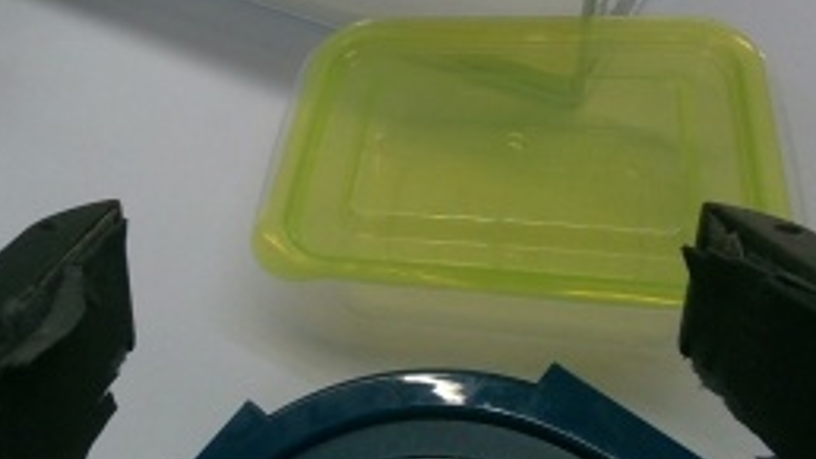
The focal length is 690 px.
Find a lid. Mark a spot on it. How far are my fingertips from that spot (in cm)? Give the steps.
Where the fingertips would meet: at (401, 239), depth ≈ 11.2 cm
Lid: at (513, 150), depth ≈ 22.5 cm
Ahead = object depth − fingertip depth = 22.5 − 11.2 = 11.3 cm
Right of the fingertips ≈ 4.6 cm
Down from the fingertips ≈ -2.2 cm
Distance = √(ahead² + right² + down²) = √(11.3² + 4.6² + (-2.2)²) = 12.4 cm
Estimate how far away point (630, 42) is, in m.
0.236
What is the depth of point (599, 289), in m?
0.187
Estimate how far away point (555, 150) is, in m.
0.225
